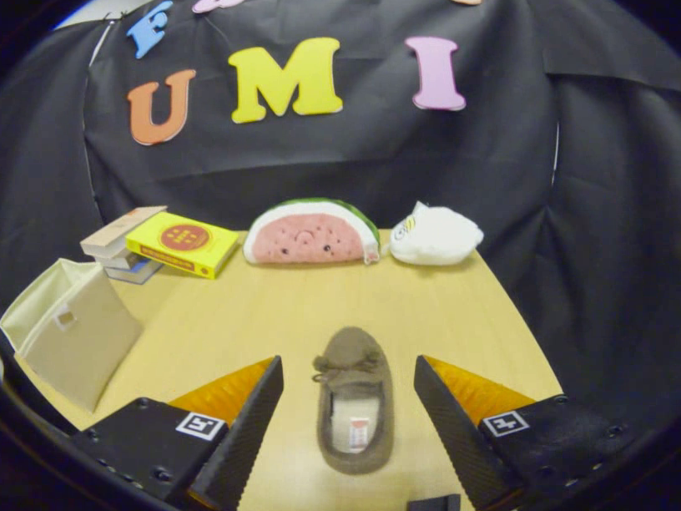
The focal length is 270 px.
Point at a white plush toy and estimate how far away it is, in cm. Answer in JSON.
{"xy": [436, 235], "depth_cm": 52.4}
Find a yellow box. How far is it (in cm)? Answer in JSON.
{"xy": [182, 244], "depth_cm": 54.8}
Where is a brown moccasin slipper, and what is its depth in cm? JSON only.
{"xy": [353, 401], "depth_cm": 25.1}
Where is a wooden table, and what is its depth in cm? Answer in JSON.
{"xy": [282, 313], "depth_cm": 43.8}
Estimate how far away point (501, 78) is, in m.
0.615
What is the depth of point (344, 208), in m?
0.571
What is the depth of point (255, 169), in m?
0.797
